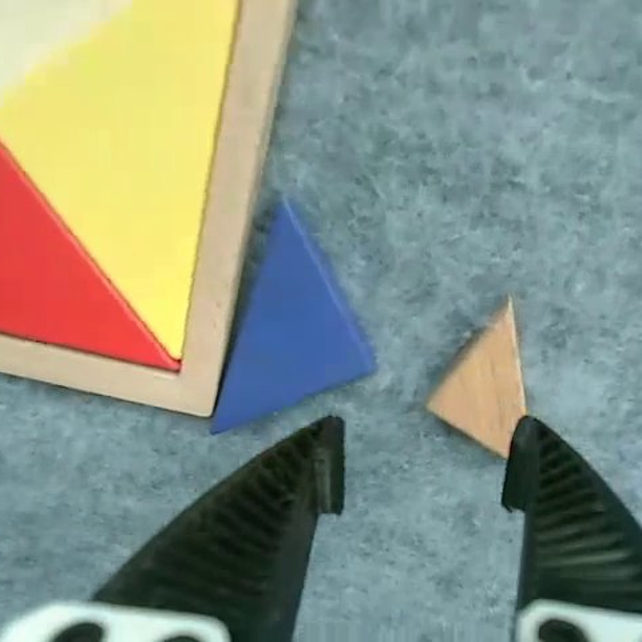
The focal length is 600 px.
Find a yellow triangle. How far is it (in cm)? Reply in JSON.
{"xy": [110, 126], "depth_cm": 12.9}
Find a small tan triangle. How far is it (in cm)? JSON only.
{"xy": [479, 397], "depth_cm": 15.1}
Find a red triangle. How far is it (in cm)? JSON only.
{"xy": [18, 277], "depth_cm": 14.3}
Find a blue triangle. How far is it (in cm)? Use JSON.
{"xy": [301, 347], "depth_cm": 14.9}
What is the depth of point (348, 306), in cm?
15.0
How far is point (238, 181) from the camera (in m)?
0.133
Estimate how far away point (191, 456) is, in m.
0.170
